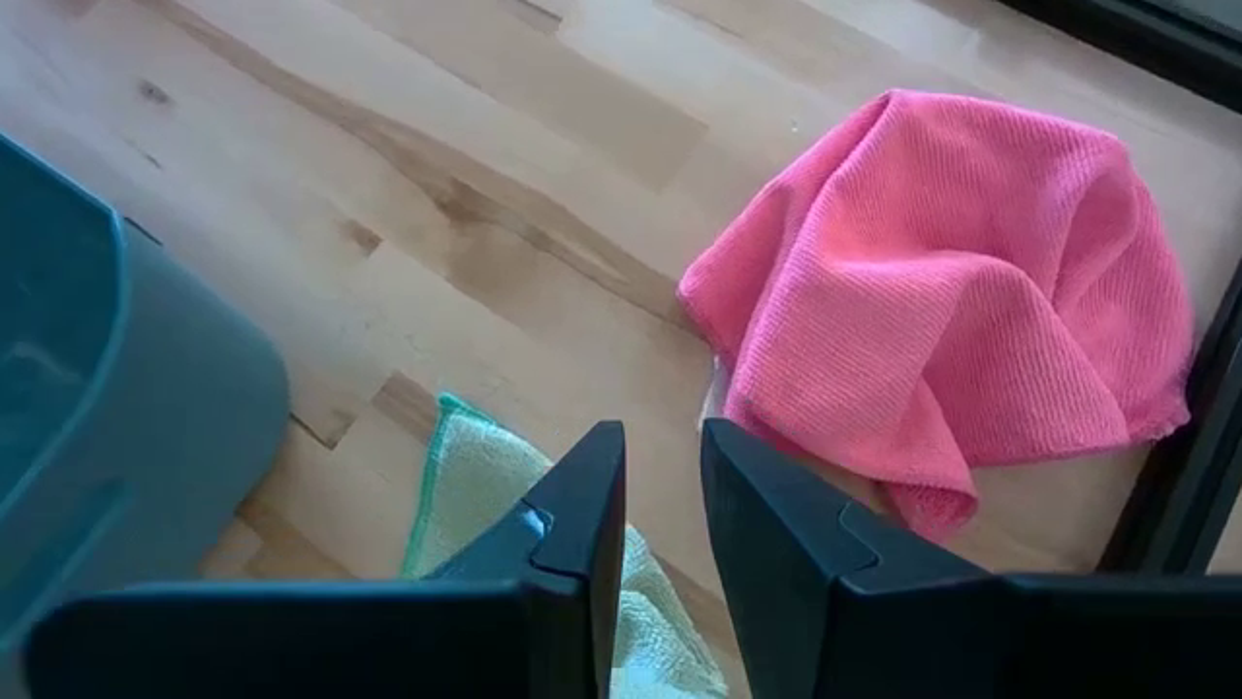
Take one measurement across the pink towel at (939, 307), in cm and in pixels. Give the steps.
Real span ≈ 14.6 cm
Edges: (850, 116), (1012, 462)
Span in pixels = sqrt((1012 - 850)^2 + (462 - 116)^2) = 382 px
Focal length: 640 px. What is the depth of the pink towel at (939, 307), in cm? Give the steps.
Depth = focal length * real span / span in pixels = 640 * 14.6 / 382 = 24.5 cm
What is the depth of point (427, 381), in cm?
27.2
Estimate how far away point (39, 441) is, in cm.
26.9
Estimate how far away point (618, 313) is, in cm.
27.7
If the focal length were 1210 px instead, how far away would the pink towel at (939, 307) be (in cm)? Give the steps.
Depth = focal length * real span / span in pixels = 1210 * 14.6 / 382 = 46.2 cm
